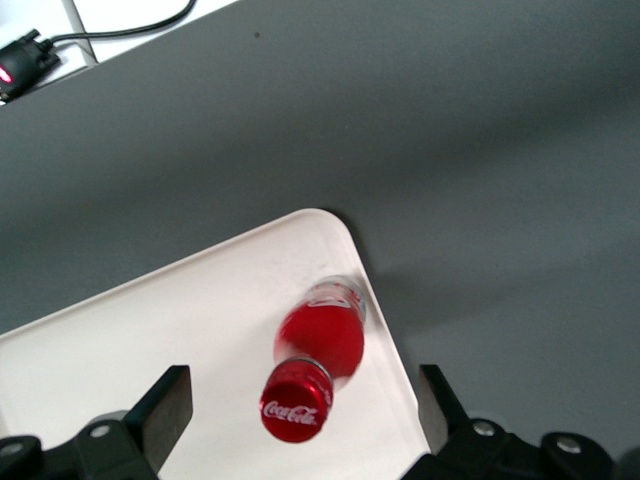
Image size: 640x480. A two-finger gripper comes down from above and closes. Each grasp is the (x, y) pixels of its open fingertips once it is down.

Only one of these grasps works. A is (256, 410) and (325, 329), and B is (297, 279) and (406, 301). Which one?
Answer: A

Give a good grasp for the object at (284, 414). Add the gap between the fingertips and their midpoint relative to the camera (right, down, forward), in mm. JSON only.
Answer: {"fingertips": [[251, 363], [354, 396]], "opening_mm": 52, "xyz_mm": [-11, 68, 186]}

